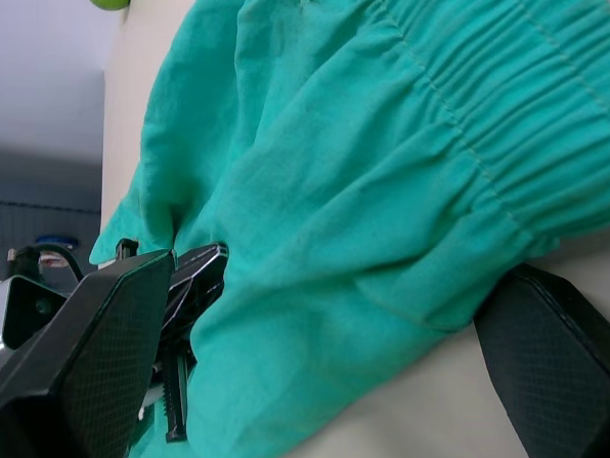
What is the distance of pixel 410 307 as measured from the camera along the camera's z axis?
80 millimetres

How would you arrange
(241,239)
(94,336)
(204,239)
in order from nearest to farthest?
1. (94,336)
2. (241,239)
3. (204,239)

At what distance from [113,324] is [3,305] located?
6.64 inches

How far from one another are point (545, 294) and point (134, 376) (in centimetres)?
7.6

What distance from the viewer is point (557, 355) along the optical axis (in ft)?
0.22

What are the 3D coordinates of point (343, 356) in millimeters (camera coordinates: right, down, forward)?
(10, 32, 101)

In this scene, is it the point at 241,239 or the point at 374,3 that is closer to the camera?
the point at 374,3

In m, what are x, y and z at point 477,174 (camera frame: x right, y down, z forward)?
(0.029, -0.009, 0.069)

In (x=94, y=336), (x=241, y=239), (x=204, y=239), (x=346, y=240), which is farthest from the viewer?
(x=204, y=239)

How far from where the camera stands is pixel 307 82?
0.301ft

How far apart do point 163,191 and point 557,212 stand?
19.0 cm

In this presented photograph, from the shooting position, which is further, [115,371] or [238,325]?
[238,325]

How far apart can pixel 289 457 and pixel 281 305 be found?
9.1 cm

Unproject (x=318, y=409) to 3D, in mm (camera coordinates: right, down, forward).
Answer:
(4, 53, 118)

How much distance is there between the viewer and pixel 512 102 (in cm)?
6.4

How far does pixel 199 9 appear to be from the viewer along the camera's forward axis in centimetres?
15.0

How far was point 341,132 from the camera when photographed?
0.283ft

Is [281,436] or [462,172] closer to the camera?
[462,172]

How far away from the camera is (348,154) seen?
0.279 ft

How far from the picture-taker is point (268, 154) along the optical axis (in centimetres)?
10.4

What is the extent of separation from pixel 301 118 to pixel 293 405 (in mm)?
82

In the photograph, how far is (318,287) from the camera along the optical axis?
98mm

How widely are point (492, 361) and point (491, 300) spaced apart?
0.041 ft
